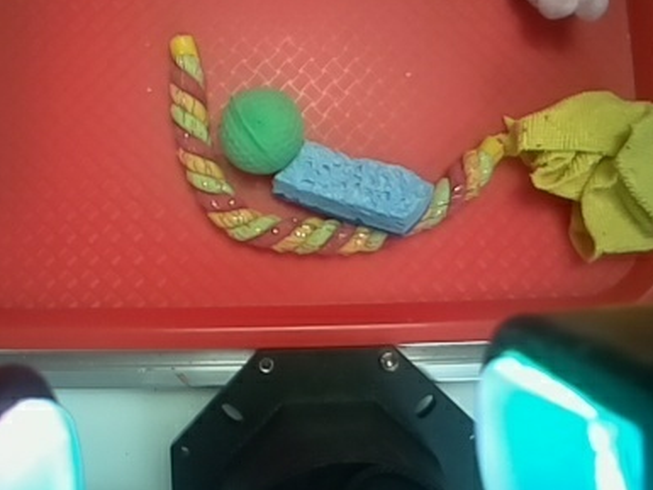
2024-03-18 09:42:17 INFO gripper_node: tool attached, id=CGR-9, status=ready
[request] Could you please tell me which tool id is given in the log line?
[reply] The tool id given in the log line is CGR-9.
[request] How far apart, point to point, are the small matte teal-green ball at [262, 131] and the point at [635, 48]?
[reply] 21.0cm.
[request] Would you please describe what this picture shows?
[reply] A red tray seen from above holds a green ball, a blue sponge, a twisted multicoloured rope-like item and a crumpled yellow-green cloth, with parts of a gripper visible along the bottom edge.
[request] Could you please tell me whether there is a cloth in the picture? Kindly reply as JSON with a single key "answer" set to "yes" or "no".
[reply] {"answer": "yes"}
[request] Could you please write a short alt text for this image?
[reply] A ball, a sponge, a twisted rope-like item and a crumpled cloth lie on a red tray in front of a gripper.
